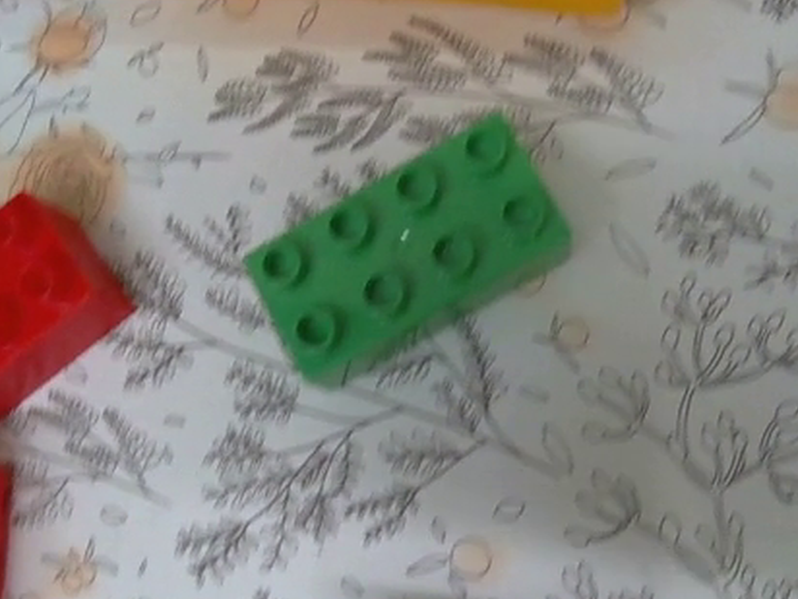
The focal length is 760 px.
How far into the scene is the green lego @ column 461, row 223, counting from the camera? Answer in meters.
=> That's 0.155 meters.
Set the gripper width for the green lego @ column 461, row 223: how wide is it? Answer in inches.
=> About 1.3 inches, judging by the image.
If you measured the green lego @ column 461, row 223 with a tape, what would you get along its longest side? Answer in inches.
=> It's 2.5 inches long.
